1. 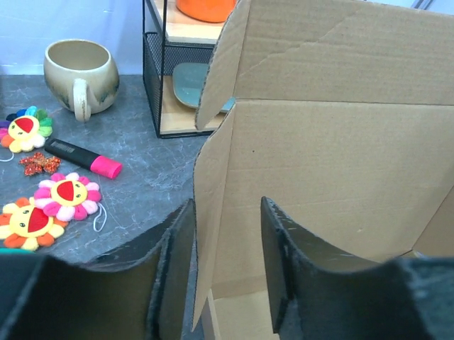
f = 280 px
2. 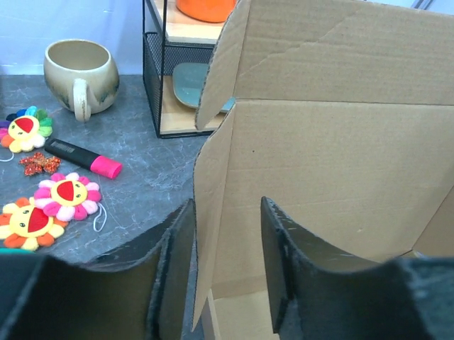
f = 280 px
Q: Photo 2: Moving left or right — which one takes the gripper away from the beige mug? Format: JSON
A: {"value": "right"}
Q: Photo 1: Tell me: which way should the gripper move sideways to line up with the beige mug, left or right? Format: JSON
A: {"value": "left"}
